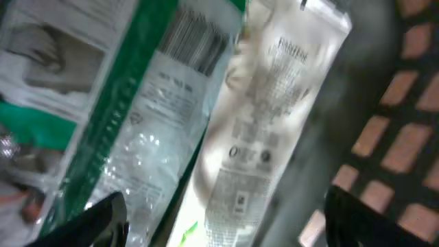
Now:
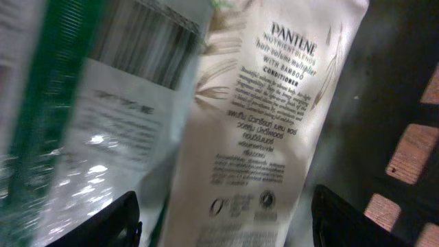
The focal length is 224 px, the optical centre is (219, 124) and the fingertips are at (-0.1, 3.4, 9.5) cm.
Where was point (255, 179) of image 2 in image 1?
[259, 141]
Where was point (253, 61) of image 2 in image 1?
[265, 62]
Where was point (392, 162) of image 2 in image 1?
[355, 145]
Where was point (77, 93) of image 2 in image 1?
[146, 72]
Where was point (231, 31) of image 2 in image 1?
[252, 42]
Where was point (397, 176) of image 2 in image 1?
[357, 154]
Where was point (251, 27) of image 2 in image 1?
[266, 40]
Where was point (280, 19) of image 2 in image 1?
[286, 35]
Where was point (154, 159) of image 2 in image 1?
[189, 124]
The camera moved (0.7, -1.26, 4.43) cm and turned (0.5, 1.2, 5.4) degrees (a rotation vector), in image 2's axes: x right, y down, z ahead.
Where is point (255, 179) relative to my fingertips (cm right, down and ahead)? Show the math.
Match in image 1: (259, 141)
Lens distortion: small
Corrected for the turn = (259, 141) rotated by (-0.5, -1.2, -5.4) degrees = (256, 139)
Parallax in y = 139 - 179 = -40 px
Pixels from centre = 139 - 124 = 15 px
Depth = (focal length * move down - pixels from centre * move ahead) / parallax = (224 * (-1.26) - 15 * 4.43) / (-40) = (-282.24 - 66.45) / (-40) = -348.69 / (-40) = 8.7 cm
Right of the camera = (x - centre x) * depth / focal length = (255 - 219) * 8.7 / 224 = 1.4 cm
Down from the camera = (y - centre y) * depth / focal length = (179 - 124) * 8.7 / 224 = 2.1 cm
From the fingertips = (right, down, depth) - fingertips = (1.4, 2.1, 8.7) - (-0.1, 3.4, 9.5) = (1.5, -1.3, -0.8) cm
Between the fingers? maybe
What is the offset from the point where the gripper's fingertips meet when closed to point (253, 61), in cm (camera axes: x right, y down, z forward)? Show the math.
Match in image 1: (265, 62)
Lens distortion: small
Corrected for the turn = (265, 62) rotated by (-0.5, -1.2, -5.4) degrees = (254, 61)
Parallax in x = 254 - 253 = 1 px, too small to triangulate
Depth by eye ≈ 8.8 cm
Right of the camera = (x - centre x) * depth / focal length = (253 - 219) * 8.8 / 224 = 1.3 cm
Down from the camera = (y - centre y) * depth / focal length = (61 - 124) * 8.8 / 224 = -2.5 cm
From the fingertips = (right, down, depth) - fingertips = (1.3, -2.5, 8.8) - (-0.1, 3.4, 9.5) = (1.4, -5.9, -0.7) cm
Between the fingers? no
